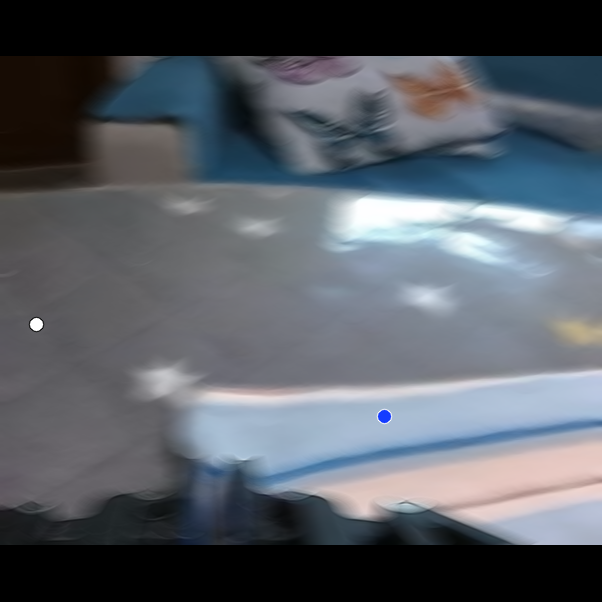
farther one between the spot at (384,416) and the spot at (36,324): the spot at (36,324)
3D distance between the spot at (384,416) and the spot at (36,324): 16.0 centimetres
